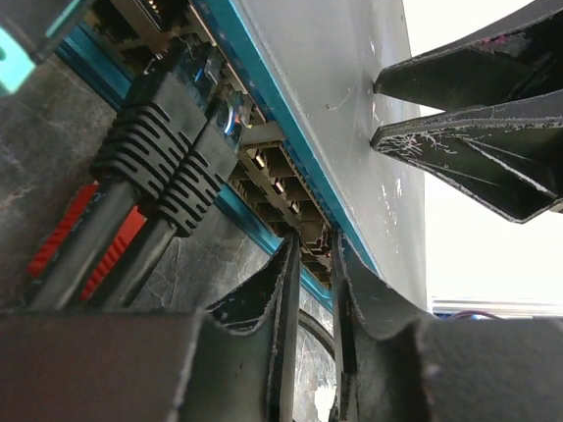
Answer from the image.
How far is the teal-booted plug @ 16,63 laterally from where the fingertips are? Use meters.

left 0.036

